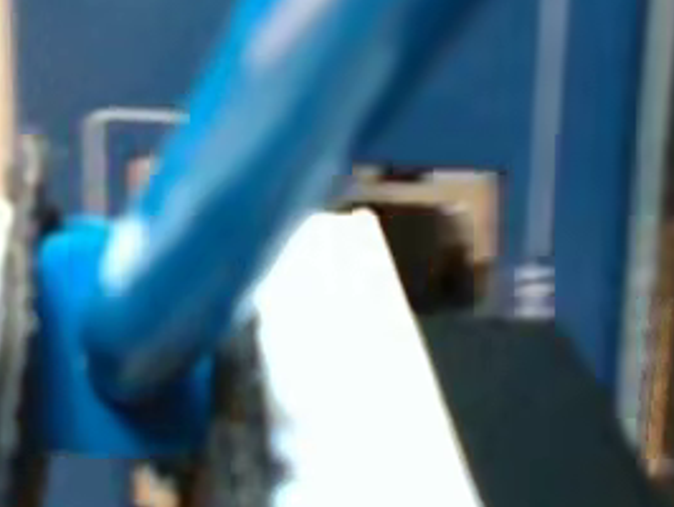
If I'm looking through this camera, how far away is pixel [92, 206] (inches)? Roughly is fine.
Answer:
Somewhere near 5 inches.
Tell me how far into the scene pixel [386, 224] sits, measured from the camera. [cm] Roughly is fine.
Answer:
Close to 11 centimeters.
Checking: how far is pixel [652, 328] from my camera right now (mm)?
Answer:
Roughly 107 millimeters.
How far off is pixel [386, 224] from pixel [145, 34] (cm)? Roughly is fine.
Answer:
Somewhere around 2 centimeters.
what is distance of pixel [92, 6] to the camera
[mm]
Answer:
109 millimeters from the camera.
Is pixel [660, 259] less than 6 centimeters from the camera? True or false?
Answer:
false
